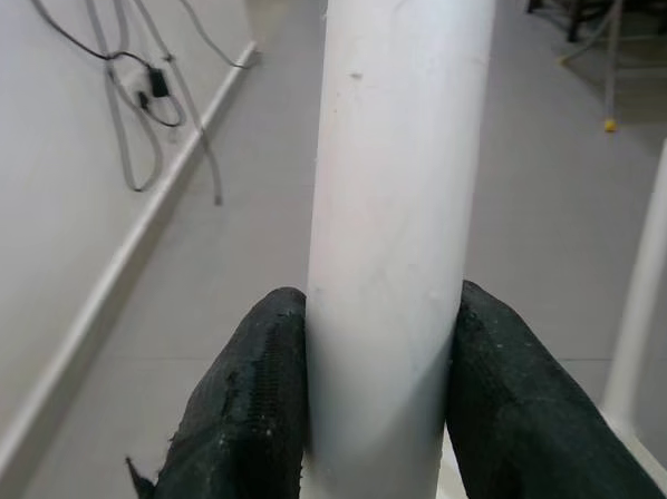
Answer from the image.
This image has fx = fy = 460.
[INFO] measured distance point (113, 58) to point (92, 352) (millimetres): 577
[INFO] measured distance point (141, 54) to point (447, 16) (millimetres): 1136
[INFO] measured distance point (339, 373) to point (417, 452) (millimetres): 20
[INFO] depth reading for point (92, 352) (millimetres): 812
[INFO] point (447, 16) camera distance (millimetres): 67
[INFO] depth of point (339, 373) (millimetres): 76
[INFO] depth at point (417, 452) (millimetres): 79
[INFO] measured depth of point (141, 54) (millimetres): 1028
